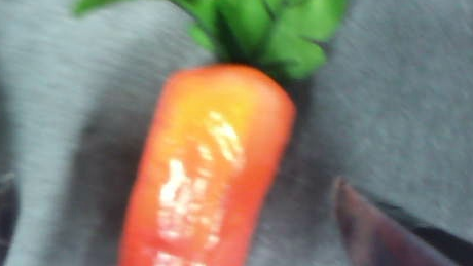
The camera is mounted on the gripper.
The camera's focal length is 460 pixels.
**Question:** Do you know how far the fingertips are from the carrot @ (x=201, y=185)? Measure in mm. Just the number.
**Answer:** 14

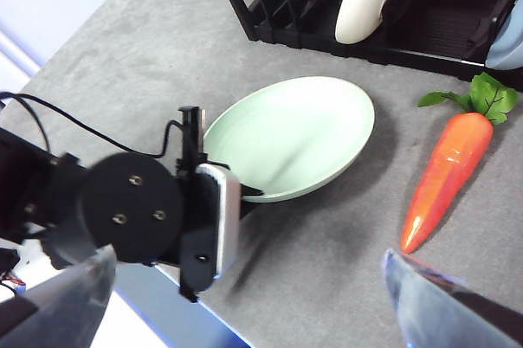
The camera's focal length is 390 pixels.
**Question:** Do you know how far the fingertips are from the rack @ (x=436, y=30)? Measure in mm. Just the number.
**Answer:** 436

